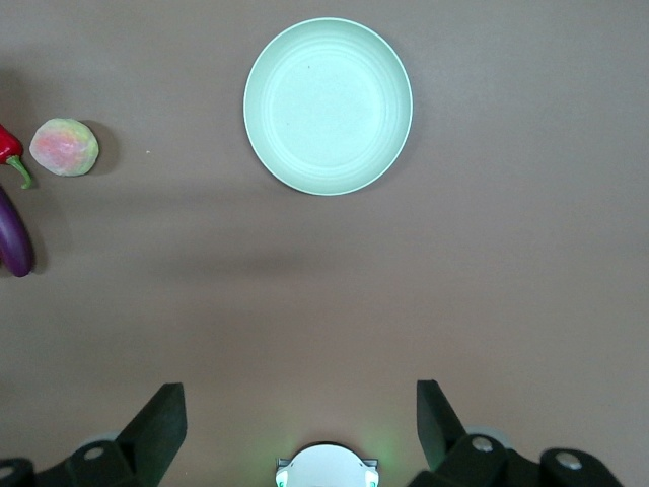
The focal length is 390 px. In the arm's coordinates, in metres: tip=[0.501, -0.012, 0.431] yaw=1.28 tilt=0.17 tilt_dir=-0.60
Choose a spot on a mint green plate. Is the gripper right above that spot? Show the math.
Mint green plate: at (328, 100)
Going straight down, the gripper lands at: (331, 207)
Gap right in the picture ≈ -0.002 m
Gap up in the picture ≈ 0.146 m
Picture right, in the arm's axes = (cos(yaw), sin(yaw)) = (cos(1.28), sin(1.28)) = (0.287, 0.958)
Picture up, in the arm's axes = (-sin(yaw), cos(yaw)) = (-0.958, 0.287)
Move = gap right · picture right + gap up · picture up = -0.002 · (0.287, 0.958) + 0.146 · (-0.958, 0.287) = (-0.140, 0.040) m
Target = tip + move = (0.501, -0.012) + (-0.140, 0.040) = (0.361, 0.028) m
Length of the move = √((-0.140)² + 0.040²) = 0.146 m
Lined up (within 0.02 m)? 0.146 ≥ 0.02, so no
